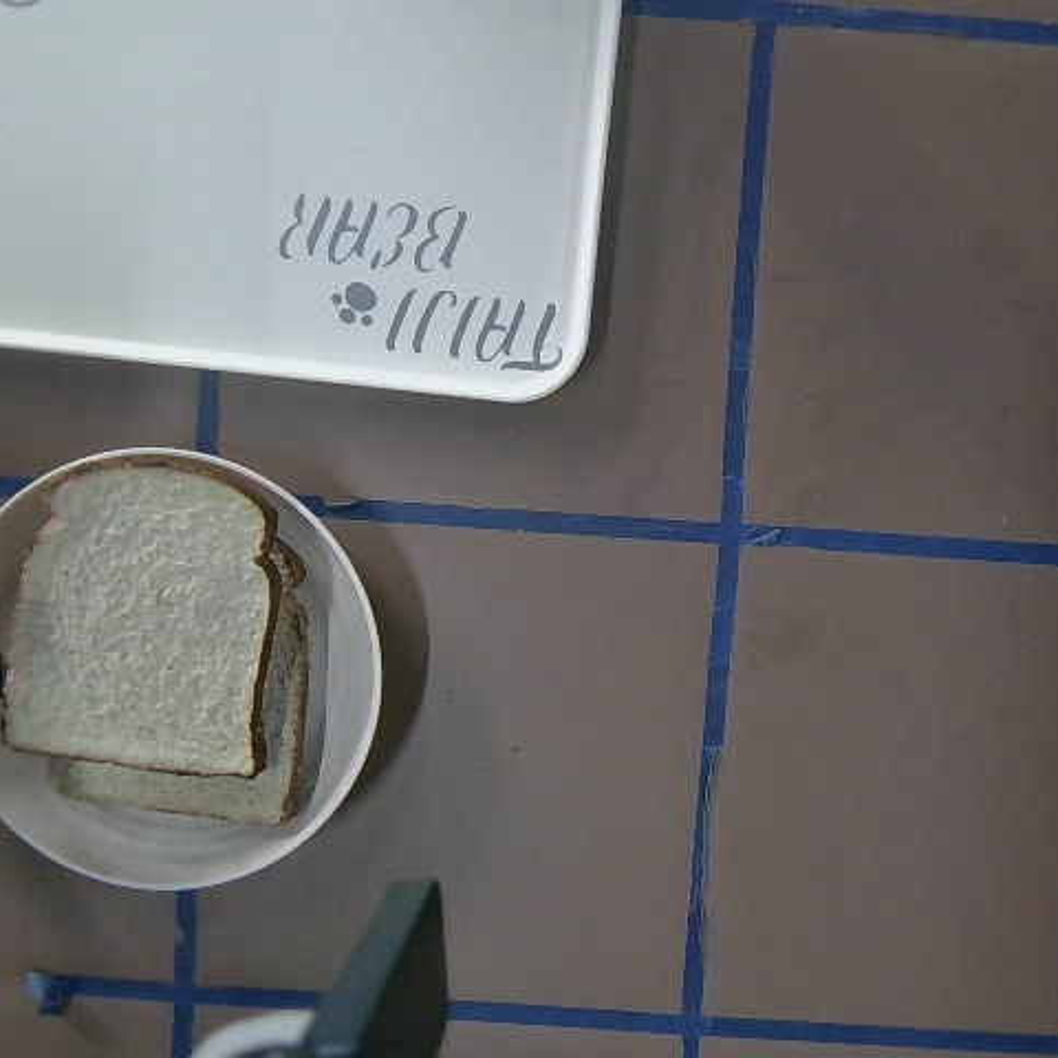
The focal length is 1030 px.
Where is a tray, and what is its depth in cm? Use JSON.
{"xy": [294, 188], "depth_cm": 46.4}
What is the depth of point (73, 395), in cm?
47.1
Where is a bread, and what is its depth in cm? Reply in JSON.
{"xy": [150, 574], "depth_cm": 43.2}
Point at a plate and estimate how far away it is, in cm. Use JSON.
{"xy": [126, 847], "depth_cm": 46.8}
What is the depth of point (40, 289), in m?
0.465
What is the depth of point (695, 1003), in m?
0.490
